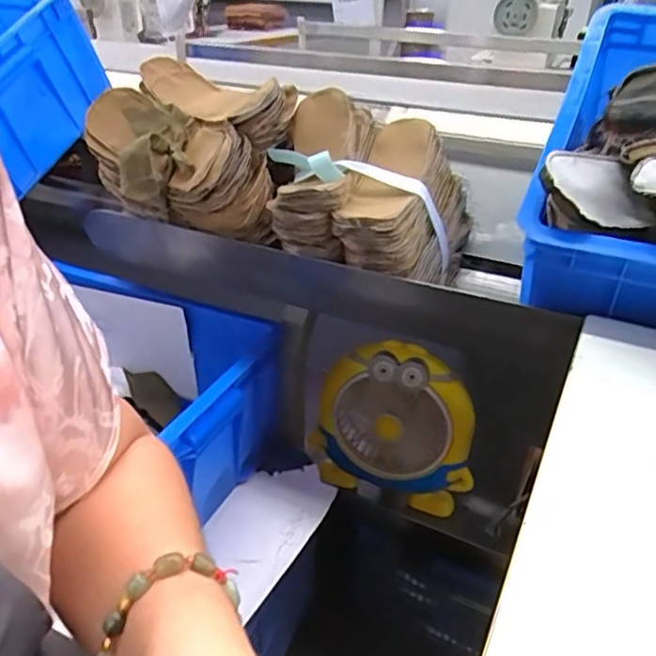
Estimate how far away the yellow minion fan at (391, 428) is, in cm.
92.2
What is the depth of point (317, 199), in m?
0.604
